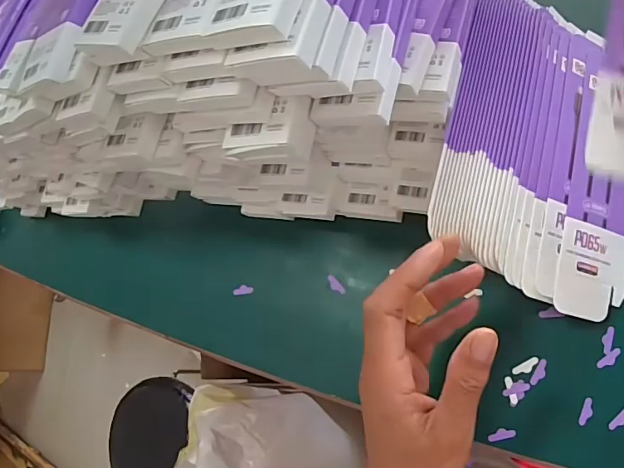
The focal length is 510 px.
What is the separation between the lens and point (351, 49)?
11.63 inches

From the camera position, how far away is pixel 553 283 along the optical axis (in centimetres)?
33.8

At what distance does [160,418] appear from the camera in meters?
0.86

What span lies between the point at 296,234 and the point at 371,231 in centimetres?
7.2

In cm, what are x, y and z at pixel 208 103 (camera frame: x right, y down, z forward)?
(-6.9, -8.4, 31.4)

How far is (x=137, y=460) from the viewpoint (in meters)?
0.87

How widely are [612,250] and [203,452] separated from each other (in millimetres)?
428

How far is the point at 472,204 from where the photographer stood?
353 mm

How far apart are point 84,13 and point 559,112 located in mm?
364

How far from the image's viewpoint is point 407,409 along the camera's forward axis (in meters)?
0.28

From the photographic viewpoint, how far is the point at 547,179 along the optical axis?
0.36 meters

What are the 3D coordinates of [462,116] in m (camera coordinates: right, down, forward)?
(0.109, -0.093, 0.372)

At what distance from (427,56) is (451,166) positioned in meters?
0.09

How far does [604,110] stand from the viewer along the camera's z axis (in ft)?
0.98

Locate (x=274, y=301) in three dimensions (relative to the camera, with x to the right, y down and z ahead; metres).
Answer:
(-0.035, 0.060, 0.466)

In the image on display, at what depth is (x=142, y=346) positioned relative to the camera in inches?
56.98

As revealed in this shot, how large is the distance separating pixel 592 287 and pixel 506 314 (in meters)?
0.07

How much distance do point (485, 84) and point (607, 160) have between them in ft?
0.40
